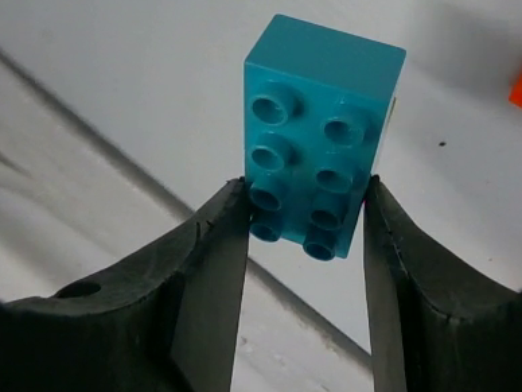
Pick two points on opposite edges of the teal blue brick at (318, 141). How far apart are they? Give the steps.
True size ≈ 3.0 cm
Edges: (245, 120), (374, 158)
Apparent size = √((374 - 245)² + (158 - 120)²) = 134 px
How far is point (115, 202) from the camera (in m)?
0.365
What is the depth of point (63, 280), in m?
0.522
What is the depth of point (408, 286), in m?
0.075
